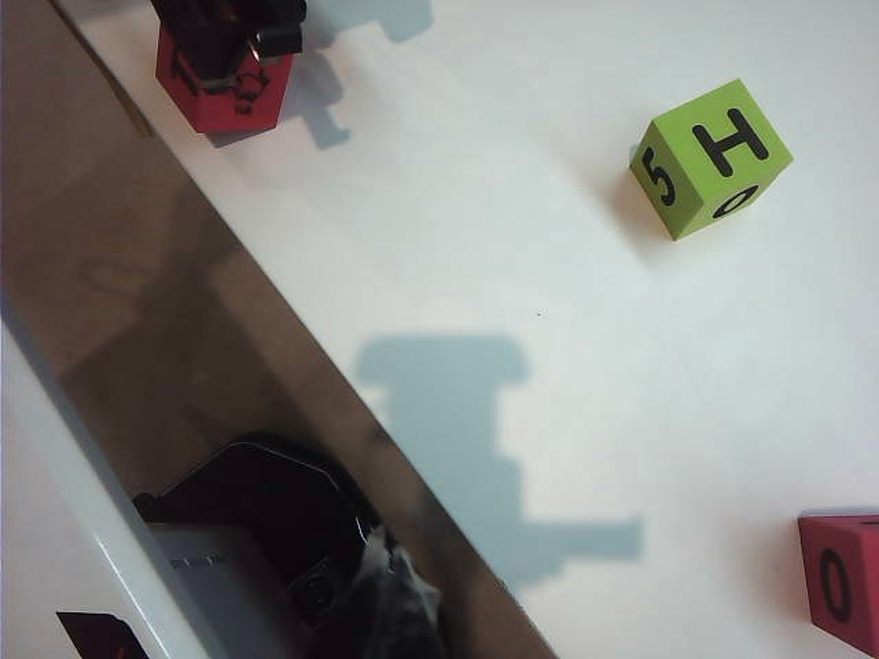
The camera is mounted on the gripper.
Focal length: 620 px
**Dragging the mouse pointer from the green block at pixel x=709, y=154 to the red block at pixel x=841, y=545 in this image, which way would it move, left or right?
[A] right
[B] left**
[A] right

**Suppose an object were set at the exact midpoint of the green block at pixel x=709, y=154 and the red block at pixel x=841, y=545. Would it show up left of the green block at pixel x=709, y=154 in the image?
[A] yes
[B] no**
[B] no

